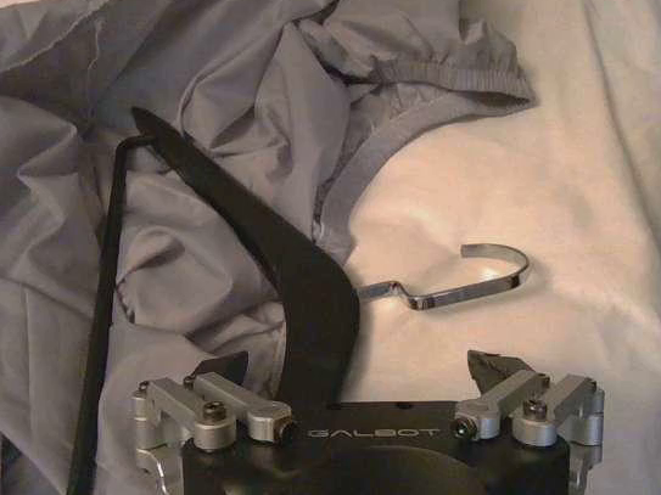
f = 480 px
**Range to the surface at 527,142?
a) 32.9 cm
b) 56.3 cm**
a

**Range to the surface at 175,91?
a) 16.5 cm
b) 7.5 cm
c) 36.4 cm**
c

**Range to the sleeve cuff at 453,69?
a) 65.9 cm
b) 32.1 cm**
b

**Range to the surface at 331,78?
a) 34.5 cm
b) 141.1 cm
c) 17.1 cm
d) 69.8 cm**
a

